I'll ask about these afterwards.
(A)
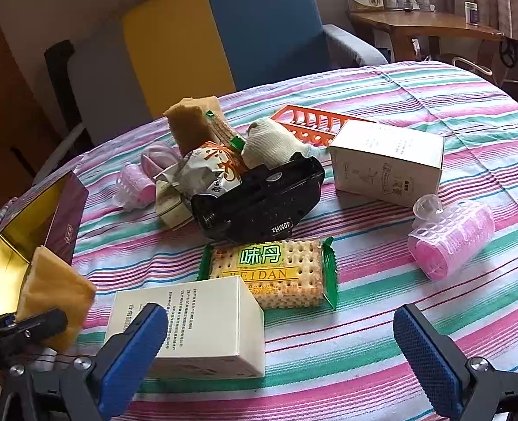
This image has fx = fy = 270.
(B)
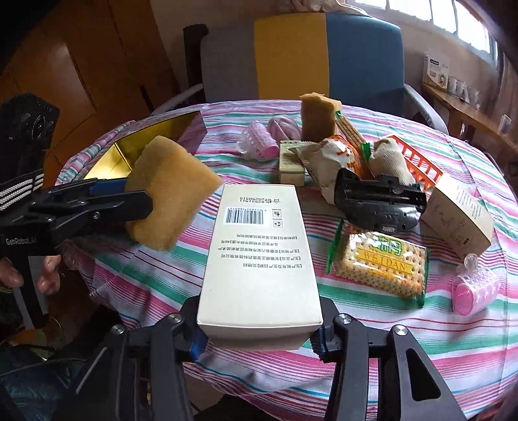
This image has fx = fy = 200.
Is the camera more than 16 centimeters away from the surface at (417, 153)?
yes

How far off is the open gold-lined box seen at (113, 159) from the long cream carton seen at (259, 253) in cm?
52.0 centimeters

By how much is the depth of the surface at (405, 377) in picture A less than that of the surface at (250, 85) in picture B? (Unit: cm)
75.3 centimeters

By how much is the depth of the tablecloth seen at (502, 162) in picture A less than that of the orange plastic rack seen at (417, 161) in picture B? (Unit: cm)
3.4 centimeters

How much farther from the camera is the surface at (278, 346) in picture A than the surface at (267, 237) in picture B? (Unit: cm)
6.5 centimeters

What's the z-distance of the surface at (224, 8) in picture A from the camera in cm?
79.0 centimeters

